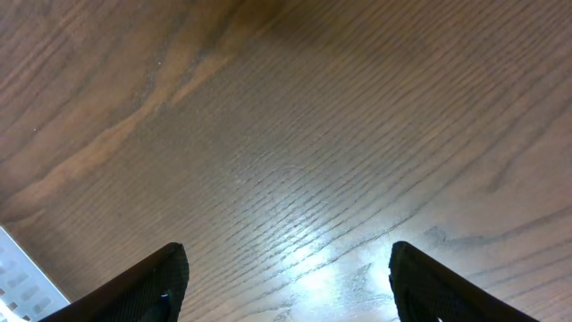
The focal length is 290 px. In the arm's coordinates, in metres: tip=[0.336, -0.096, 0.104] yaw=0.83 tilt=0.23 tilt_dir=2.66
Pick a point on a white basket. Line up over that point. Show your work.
White basket: at (32, 299)
Going straight down, the gripper lands at: (293, 175)
Offset right in the picture ≈ -0.225 m
Offset up in the picture ≈ -0.116 m
Picture right, in the arm's axes = (cos(yaw), sin(yaw)) = (cos(0.83), sin(0.83)) = (0.675, 0.738)
Picture up, in the arm's axes = (-sin(yaw), cos(yaw)) = (-0.738, 0.675)
Move = offset right × picture right + offset up × picture up = -0.225 × (0.675, 0.738) + (-0.116) × (-0.738, 0.675) = (-0.066, -0.244) m
Goal = tip + move = (0.336, -0.096) + (-0.066, -0.244) = (0.270, -0.340) m
Distance to move = √((-0.066)² + (-0.244)²) = 0.253 m
Already lined up (within 0.02 m)? 0.253 ≥ 0.02, so no
